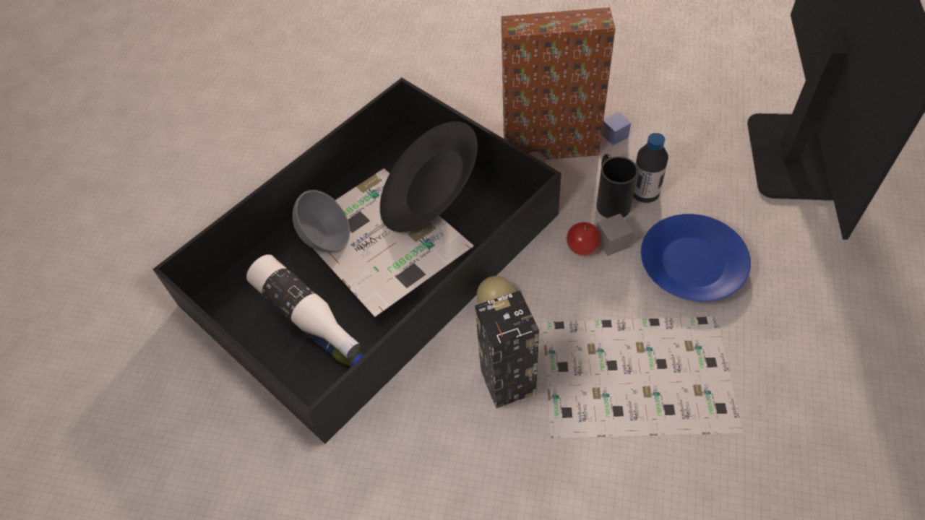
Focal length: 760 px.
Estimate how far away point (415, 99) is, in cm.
151.8
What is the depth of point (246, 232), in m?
1.400
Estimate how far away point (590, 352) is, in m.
1.276
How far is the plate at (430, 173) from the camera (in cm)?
137.4
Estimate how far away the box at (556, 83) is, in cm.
137.5
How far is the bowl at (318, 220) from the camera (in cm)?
134.7
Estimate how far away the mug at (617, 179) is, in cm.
141.5
